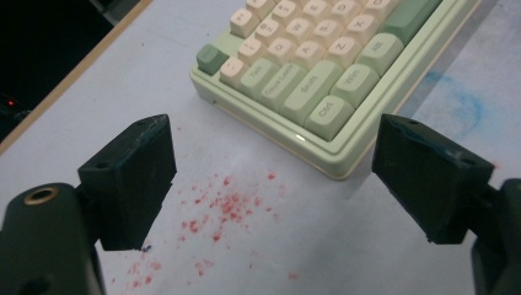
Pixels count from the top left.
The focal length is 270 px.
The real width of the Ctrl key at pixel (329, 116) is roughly 0.02 meters.
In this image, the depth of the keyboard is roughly 0.16 meters.
